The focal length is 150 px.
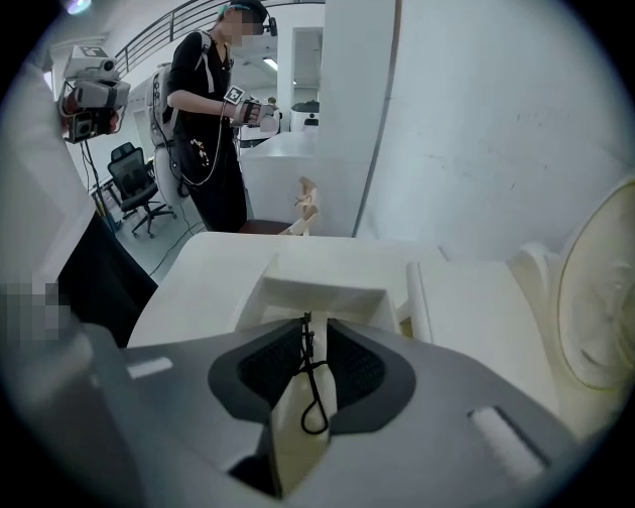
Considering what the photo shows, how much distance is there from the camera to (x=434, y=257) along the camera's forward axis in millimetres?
222

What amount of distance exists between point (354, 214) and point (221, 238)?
688mm

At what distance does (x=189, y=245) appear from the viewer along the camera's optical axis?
215 millimetres

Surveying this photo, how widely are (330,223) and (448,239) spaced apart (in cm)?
65.1

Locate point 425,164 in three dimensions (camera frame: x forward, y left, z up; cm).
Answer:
(27.9, -25.4, 20.7)

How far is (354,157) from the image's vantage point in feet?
1.877

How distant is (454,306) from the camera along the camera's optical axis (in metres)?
0.074

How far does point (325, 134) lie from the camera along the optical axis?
509 mm

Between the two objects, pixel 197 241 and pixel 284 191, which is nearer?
pixel 197 241

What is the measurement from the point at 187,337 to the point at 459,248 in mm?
401

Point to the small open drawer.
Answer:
(319,289)

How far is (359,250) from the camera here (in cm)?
22.5

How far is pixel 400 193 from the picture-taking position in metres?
0.402

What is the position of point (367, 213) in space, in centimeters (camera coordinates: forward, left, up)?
(70.1, -24.2, 19.7)

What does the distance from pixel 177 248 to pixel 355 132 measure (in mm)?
1746

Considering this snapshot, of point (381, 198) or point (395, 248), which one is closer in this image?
point (395, 248)

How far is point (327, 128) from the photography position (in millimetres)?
491

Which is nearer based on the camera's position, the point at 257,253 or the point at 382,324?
the point at 382,324
